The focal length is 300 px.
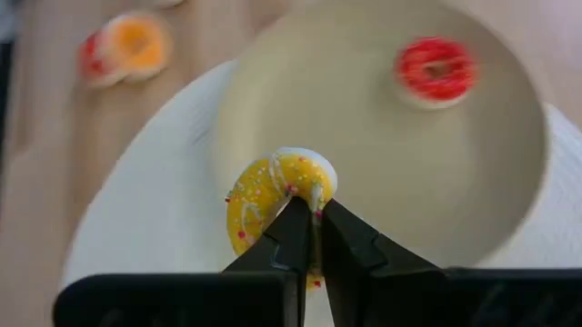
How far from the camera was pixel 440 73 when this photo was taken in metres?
0.183

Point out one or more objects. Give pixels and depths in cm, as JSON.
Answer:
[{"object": "beige plate", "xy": [509, 209], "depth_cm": 16.0}, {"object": "yellow mini donut", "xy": [272, 196], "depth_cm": 10.4}]

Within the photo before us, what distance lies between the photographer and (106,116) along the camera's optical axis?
0.248m

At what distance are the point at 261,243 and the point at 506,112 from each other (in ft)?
0.589

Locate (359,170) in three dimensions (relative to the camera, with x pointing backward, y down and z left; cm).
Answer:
(-19.3, 0.4, -4.5)

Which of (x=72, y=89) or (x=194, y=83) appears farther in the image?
(x=72, y=89)

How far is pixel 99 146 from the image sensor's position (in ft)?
0.791

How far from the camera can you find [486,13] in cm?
21.2

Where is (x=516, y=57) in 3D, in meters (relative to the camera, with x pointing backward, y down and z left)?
(-0.174, -0.063, -0.135)

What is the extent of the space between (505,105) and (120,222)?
0.270 m

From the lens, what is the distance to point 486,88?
18.3cm

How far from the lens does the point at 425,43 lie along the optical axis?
7.43 inches

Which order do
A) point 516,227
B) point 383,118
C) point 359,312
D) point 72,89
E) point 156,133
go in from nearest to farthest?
1. point 359,312
2. point 516,227
3. point 383,118
4. point 156,133
5. point 72,89

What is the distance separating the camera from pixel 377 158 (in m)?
0.193

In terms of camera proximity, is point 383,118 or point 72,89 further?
point 72,89

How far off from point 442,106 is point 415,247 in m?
0.088

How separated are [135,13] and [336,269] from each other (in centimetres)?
29.9

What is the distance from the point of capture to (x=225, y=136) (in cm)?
20.0
